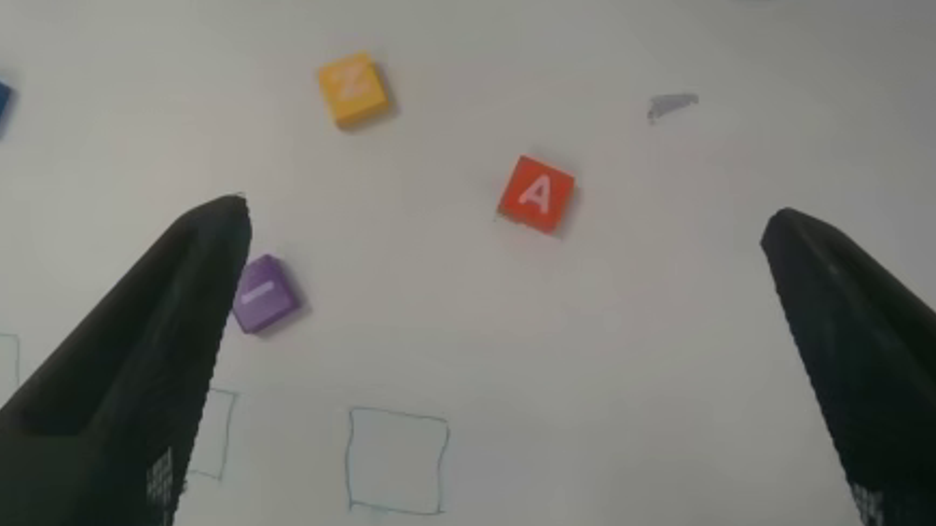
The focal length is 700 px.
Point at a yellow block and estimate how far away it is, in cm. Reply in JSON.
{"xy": [350, 78], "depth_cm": 36.1}
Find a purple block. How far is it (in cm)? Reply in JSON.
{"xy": [268, 300], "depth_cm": 34.7}
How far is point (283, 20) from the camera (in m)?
0.38
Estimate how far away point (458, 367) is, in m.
0.36
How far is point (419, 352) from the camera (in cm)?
35.8
